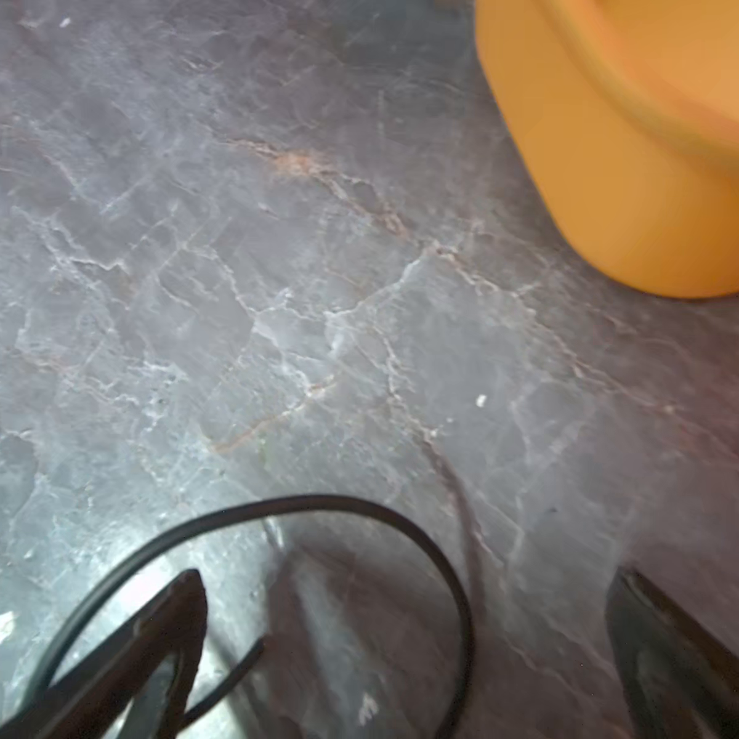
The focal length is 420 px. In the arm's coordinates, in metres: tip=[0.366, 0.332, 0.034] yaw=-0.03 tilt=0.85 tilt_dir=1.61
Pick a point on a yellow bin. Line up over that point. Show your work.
Yellow bin: pixel (712, 161)
Spot straight below the gripper: (399, 587)
Offset right in the picture ≈ 0.060 m
Offset up in the picture ≈ 0.069 m
Picture right, in the arm's axes = (cos(yaw), sin(yaw)) = (cos(-0.03), sin(-0.03)) = (1.000, -0.030)
Picture up, in the arm's axes = (-sin(yaw), cos(yaw)) = (0.030, 1.000)
Move = offset right × picture right + offset up × picture up = 0.060 × (1.000, -0.030) + 0.069 × (0.030, 1.000) = (0.062, 0.067) m
Target = tip + move = (0.366, 0.332) + (0.062, 0.067) = (0.428, 0.399) m
Length of the move = √(0.062² + 0.067²) = 0.091 m
Already lined up (within 0.02 m)? 0.091 ≥ 0.02, so no
